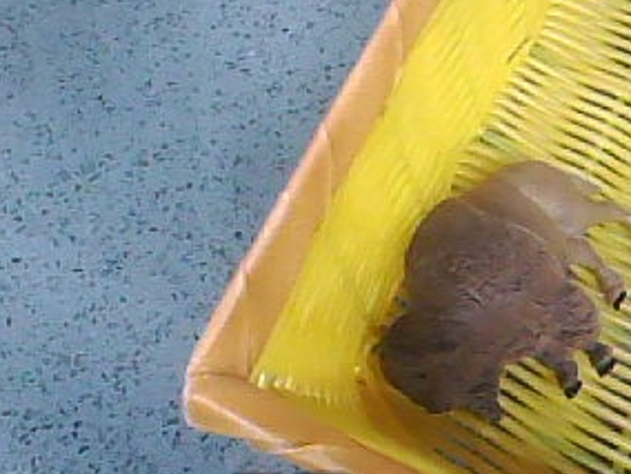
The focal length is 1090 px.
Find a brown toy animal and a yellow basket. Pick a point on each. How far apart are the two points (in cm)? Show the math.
Brown toy animal: pixel (496, 299), depth ≈ 28.7 cm
Yellow basket: pixel (363, 221), depth ≈ 28.2 cm
Gap across the image ≈ 4.1 cm
Depth gap = 28.7 - 28.2 = 0.5 cm
Total distance = sqrt(gap across the image^2 + depth gap^2) = sqrt(4.1^2 + 0.5^2) = 4.1 cm
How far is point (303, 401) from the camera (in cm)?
25.1
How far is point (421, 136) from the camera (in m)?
0.30
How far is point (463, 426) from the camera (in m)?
0.30
